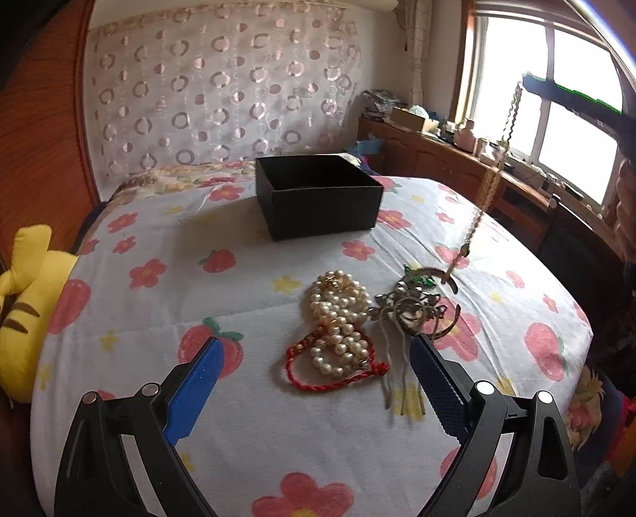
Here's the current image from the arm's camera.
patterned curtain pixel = (223,87)
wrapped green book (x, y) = Not in this picture.
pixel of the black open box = (318,195)
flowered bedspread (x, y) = (159,246)
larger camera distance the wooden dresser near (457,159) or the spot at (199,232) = The wooden dresser near (457,159).
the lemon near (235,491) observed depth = Can't see any lemon.
